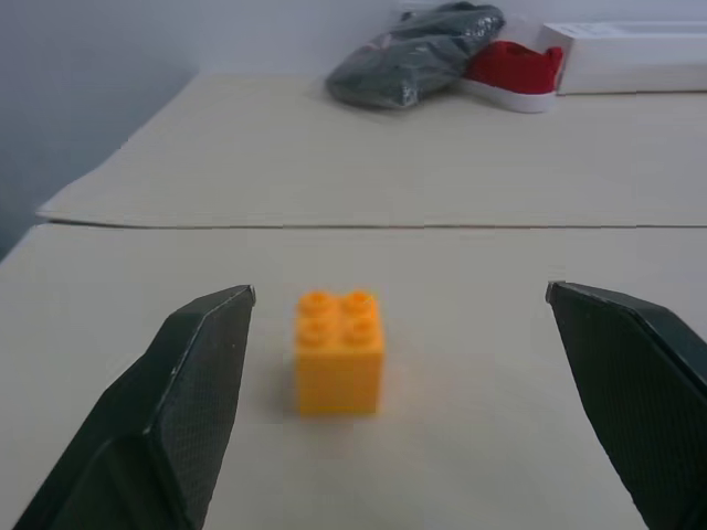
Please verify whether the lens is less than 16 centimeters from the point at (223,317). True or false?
true

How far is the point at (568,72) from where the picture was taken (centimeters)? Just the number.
51.1

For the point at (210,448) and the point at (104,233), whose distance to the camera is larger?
point at (104,233)

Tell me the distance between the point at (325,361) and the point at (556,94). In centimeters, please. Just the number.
52.2

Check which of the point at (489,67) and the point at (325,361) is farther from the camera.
point at (489,67)

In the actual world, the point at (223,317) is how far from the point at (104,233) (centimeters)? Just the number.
21.6

